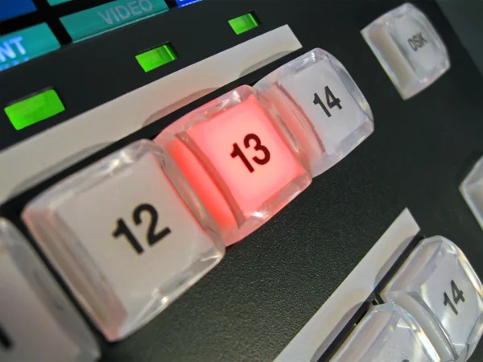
required jaw opening for the clear plastic keycap located at <125, 236> - 17 mm
distance the button labeled 14 located at <319, 107> to the clear plastic keycap located at <125, 236> - 34 mm
the button labeled 14 located at <319, 107> grip opening - 15 mm
